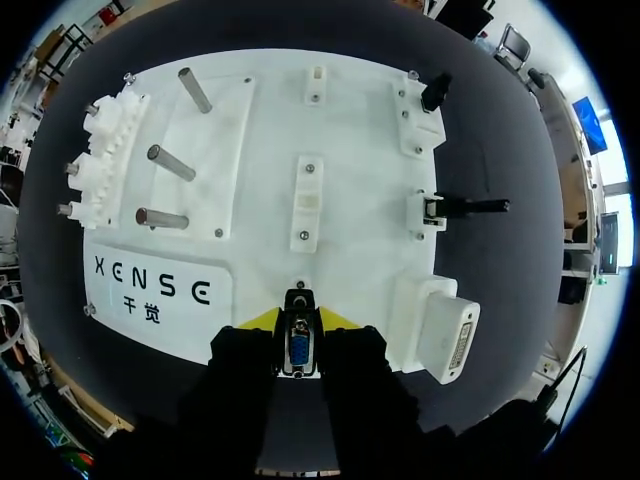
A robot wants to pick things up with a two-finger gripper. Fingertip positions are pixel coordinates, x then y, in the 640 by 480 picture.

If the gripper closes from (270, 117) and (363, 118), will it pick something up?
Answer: No

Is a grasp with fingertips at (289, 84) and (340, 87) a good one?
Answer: Yes

